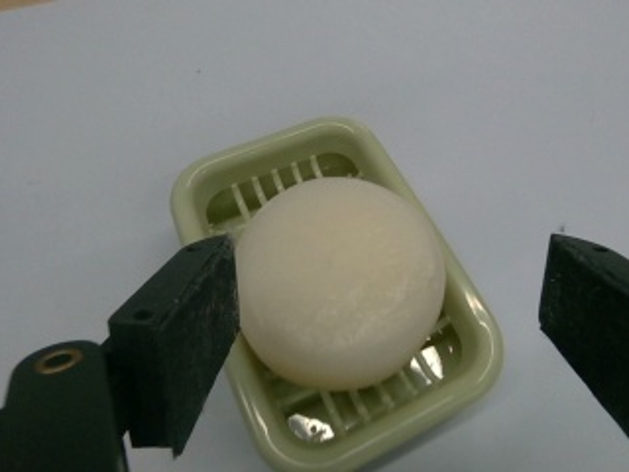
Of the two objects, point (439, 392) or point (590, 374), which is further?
point (439, 392)

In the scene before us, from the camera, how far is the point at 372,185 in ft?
0.498

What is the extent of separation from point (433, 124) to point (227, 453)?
0.174m

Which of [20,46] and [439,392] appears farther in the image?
[20,46]

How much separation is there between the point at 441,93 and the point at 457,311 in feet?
0.435

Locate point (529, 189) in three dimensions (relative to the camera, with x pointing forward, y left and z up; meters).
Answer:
(0.196, -0.102, 0.022)

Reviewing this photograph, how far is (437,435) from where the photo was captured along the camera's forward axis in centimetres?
14.9

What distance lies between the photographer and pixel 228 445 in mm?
151

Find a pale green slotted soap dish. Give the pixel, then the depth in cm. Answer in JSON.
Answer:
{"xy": [472, 341], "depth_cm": 13.7}

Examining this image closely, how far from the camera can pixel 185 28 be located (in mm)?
252

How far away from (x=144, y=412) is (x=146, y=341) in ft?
0.040

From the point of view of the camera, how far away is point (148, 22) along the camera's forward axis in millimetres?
255

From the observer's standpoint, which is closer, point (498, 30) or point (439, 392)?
point (439, 392)

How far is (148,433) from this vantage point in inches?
2.74

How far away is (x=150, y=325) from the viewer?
6.6 centimetres

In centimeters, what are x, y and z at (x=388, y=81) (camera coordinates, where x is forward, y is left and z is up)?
(23.0, -4.0, 8.4)

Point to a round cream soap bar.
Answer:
[341,282]

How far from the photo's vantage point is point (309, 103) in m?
0.224

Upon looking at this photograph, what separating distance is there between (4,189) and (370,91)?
0.182m
